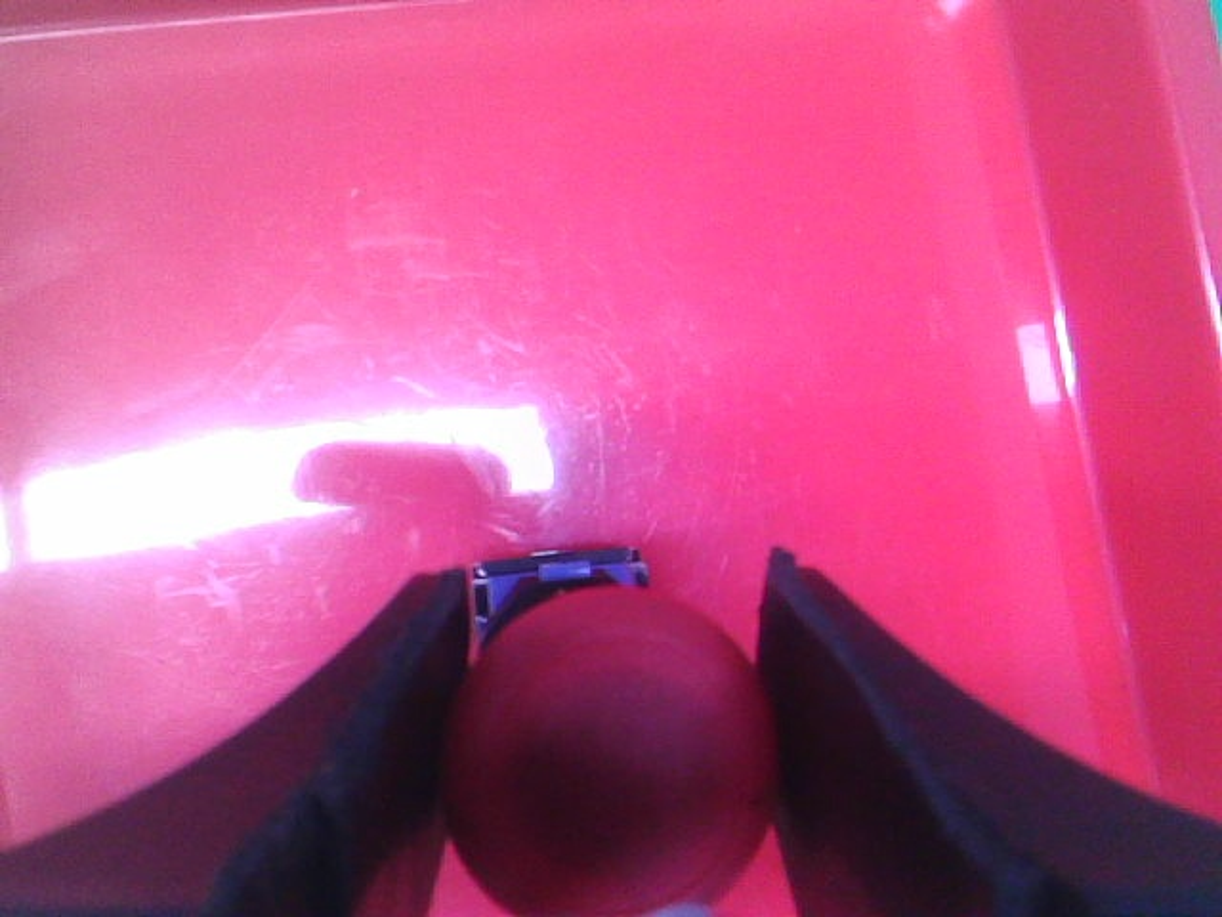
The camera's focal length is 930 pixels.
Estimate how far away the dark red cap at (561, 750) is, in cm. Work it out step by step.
True span ≈ 3.5 cm
Edge pixels: (445, 750), (774, 750)
Span in pixels = 774 - 445 = 329 px
Depth = focal length * true span / span in pixels = 930 * 3.5 / 329 = 9.9 cm
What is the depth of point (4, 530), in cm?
16.1
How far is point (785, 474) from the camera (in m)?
0.189
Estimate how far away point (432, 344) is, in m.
0.177
